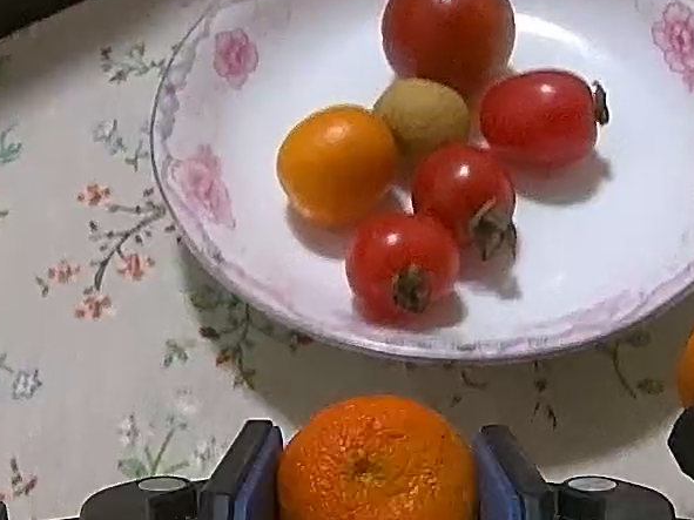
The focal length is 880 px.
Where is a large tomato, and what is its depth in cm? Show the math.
Pixel: (449, 22)
Edges: (385, 4), (511, 52)
Size in pixels = √((511 - 385)² + (52 - 4)²) = 135 px
Real size ≈ 4.2 cm
Distance = focal length · real size / size in pixels = 880 · 4.2 / 135 = 27.4 cm
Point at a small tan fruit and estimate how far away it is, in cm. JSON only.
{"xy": [422, 116], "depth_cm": 24.8}
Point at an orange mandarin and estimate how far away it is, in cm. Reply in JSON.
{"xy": [378, 495], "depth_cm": 12.7}
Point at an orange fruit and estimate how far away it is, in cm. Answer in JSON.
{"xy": [337, 167], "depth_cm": 23.8}
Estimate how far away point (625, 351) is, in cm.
23.0
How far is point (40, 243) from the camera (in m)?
0.267
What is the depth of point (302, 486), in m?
0.131
